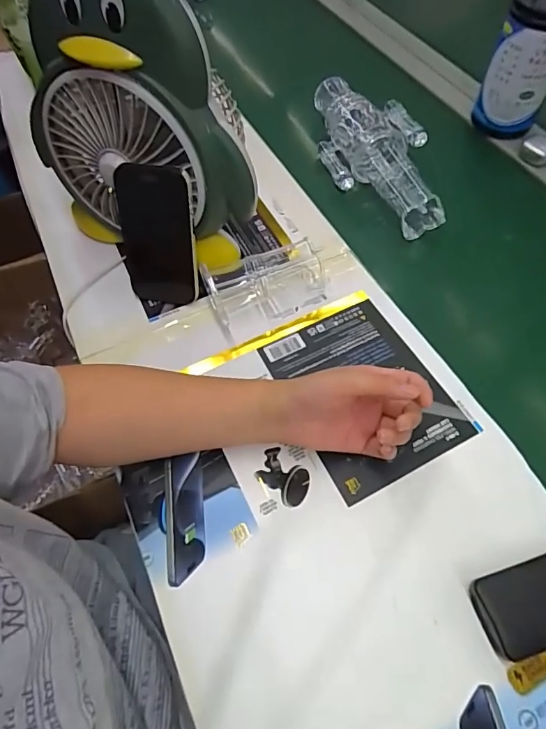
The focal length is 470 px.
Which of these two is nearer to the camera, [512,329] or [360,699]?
[360,699]

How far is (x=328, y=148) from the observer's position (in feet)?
2.132

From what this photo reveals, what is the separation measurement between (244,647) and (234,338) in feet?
0.909

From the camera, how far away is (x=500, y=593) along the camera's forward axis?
37.2 cm

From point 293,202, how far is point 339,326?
207 millimetres

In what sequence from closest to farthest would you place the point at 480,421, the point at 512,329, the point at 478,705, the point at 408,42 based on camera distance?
the point at 478,705
the point at 480,421
the point at 512,329
the point at 408,42

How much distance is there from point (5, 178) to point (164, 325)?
2.938ft

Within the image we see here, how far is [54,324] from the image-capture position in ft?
2.664

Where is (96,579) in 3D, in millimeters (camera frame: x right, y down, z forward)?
(-156, 188, 427)

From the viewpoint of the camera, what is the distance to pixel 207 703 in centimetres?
35.7

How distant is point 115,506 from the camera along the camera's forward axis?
0.566 m

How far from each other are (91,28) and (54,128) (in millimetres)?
123

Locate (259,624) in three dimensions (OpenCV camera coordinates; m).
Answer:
(-0.010, 0.202, 0.383)

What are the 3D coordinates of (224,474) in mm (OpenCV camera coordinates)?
(-45, 99, 437)

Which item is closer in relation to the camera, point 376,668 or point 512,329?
point 376,668

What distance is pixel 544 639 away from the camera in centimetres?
36.2

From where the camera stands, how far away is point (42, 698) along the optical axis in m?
0.271

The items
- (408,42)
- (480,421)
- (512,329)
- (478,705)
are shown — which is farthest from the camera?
(408,42)

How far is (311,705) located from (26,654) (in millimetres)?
203

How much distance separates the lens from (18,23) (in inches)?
23.68

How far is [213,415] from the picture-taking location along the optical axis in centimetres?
39.3

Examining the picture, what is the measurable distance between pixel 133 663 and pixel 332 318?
14.99 inches

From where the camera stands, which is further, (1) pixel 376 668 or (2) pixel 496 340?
(2) pixel 496 340
